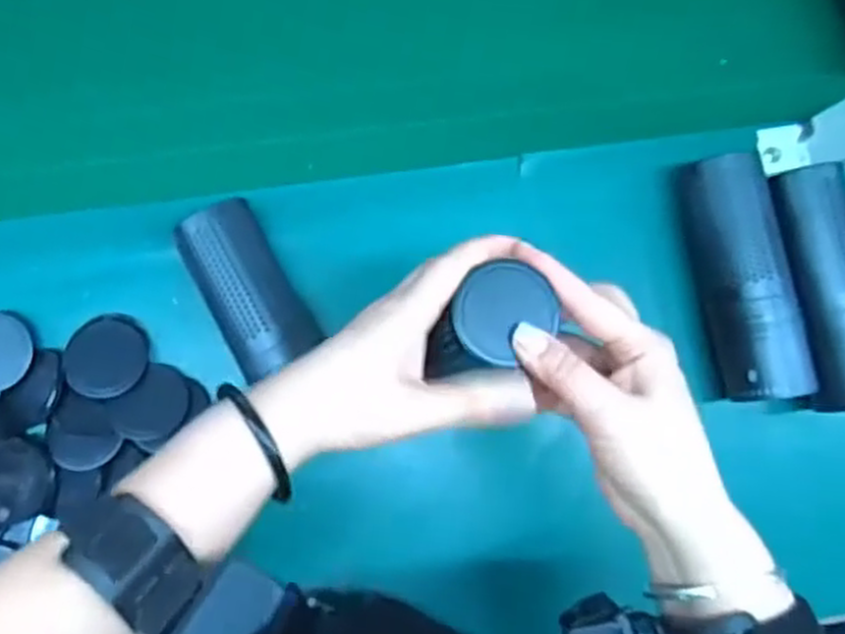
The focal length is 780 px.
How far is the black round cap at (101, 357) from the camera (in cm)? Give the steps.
Edges: (62, 357), (150, 357)
Physical size ≈ 5.7 cm
Size in the image = 150 - 62 = 88 px
Distance = focal length · physical size / size in the image = 780 · 5.7 / 88 = 50.5 cm
